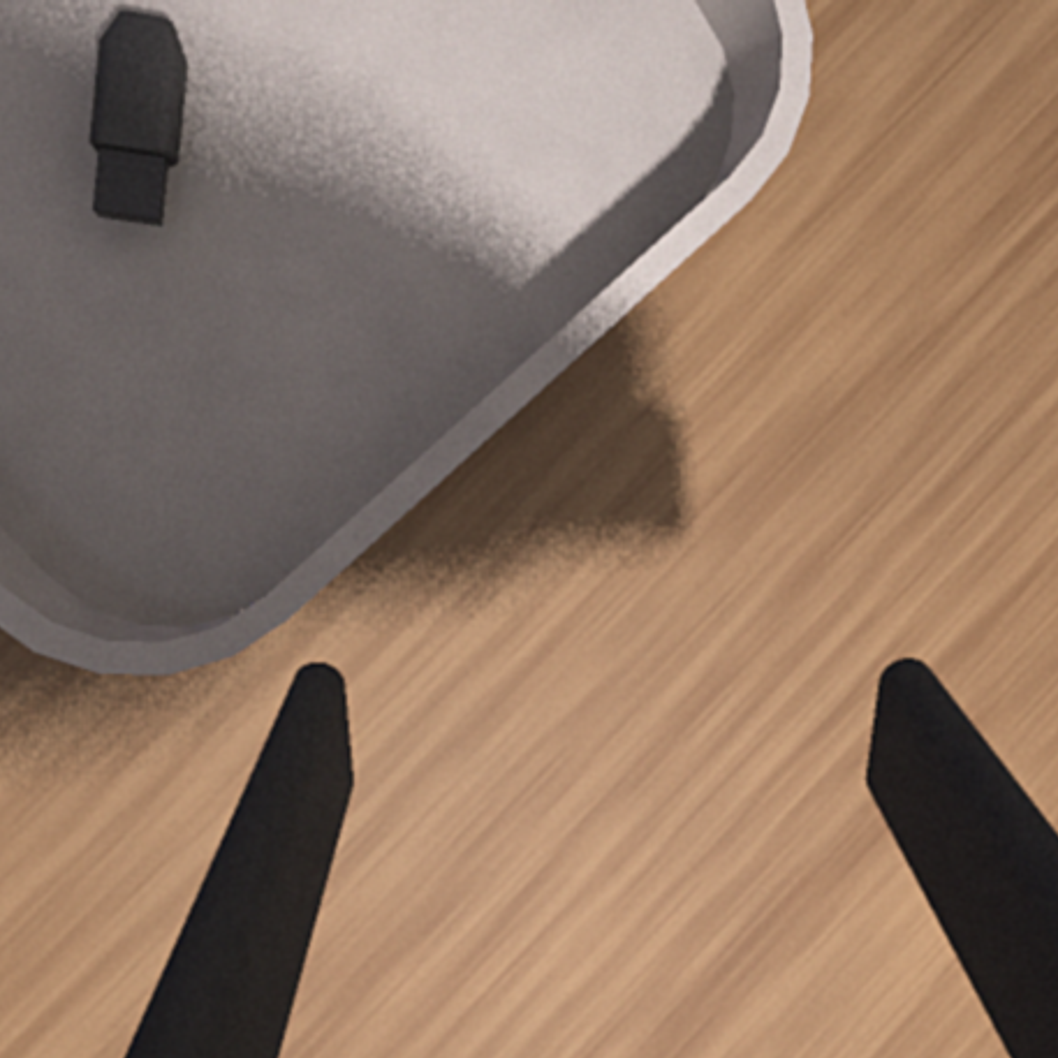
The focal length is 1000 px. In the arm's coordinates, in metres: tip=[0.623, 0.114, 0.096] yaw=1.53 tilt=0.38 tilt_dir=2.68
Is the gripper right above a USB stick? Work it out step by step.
USB stick: pixel (137, 116)
Spot straight below the gripper: (524, 650)
Offset right in the picture ≈ -0.073 m
Offset up in the picture ≈ 0.103 m
Picture right, in the arm's axes = (cos(yaw), sin(yaw)) = (cos(1.53), sin(1.53)) = (0.041, 0.999)
Picture up, in the arm's axes = (-sin(yaw), cos(yaw)) = (-0.999, 0.041)
Move = offset right × picture right + offset up × picture up = -0.073 × (0.041, 0.999) + 0.103 × (-0.999, 0.041) = (-0.106, -0.069) m
Target = tip + move = (0.623, 0.114) + (-0.106, -0.069) = (0.517, 0.045) m
Length of the move = √((-0.106)² + (-0.069)²) = 0.126 m
Lined up (within 0.02 m)? 0.126 ≥ 0.02, so no
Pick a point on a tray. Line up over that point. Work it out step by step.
Tray: pixel (197, 341)
Spot straight below the gripper: (524, 650)
Offset right in the picture ≈ -0.065 m
Offset up in the picture ≈ 0.063 m
Picture right, in the arm's axes = (cos(yaw), sin(yaw)) = (cos(1.53), sin(1.53)) = (0.041, 0.999)
Picture up, in the arm's axes = (-sin(yaw), cos(yaw)) = (-0.999, 0.041)
Move = offset right × picture right + offset up × picture up = -0.065 × (0.041, 0.999) + 0.063 × (-0.999, 0.041) = (-0.066, -0.062) m
Target = tip + move = (0.623, 0.114) + (-0.066, -0.062) = (0.557, 0.052) m
Length of the move = √((-0.066)² + (-0.062)²) = 0.091 m
Already lined up (within 0.02 m)? 0.091 ≥ 0.02, so no
